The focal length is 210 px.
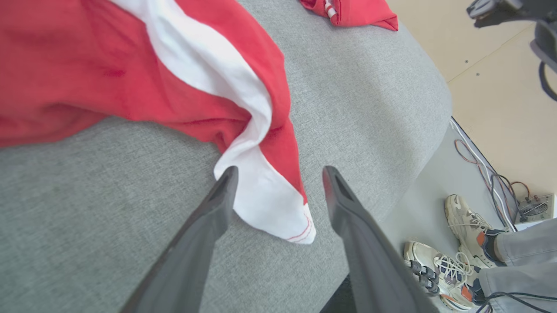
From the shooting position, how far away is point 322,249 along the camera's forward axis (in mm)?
160

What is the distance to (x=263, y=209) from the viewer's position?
0.470 feet

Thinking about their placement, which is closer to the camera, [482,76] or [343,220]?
[343,220]

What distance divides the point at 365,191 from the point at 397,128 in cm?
11.5

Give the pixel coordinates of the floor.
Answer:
(501,87)

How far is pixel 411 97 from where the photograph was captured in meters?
0.31

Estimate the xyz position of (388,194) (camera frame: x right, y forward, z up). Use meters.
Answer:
(0.111, 0.209, -0.044)

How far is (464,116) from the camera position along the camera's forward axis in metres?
0.95

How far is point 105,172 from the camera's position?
119mm

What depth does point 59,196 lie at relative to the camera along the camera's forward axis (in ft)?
0.35

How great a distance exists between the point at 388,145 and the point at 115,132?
0.25 meters

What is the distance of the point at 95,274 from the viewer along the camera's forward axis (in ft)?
0.34

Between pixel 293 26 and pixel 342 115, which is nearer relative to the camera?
pixel 342 115

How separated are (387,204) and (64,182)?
24.2 centimetres

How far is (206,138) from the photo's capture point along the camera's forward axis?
140 mm

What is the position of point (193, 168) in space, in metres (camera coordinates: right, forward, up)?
(-0.055, 0.141, -0.012)

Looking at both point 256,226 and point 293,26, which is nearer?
point 256,226

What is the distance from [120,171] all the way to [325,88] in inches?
7.80
